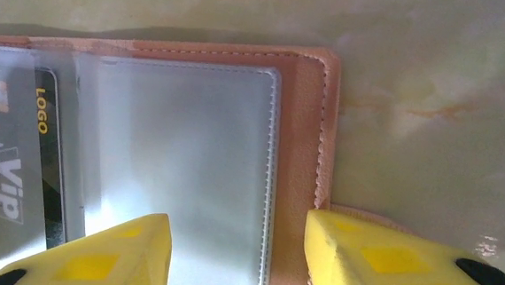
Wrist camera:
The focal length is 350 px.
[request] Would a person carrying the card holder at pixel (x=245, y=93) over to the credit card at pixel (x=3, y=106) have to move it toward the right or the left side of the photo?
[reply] left
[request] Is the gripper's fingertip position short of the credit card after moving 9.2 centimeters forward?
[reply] No
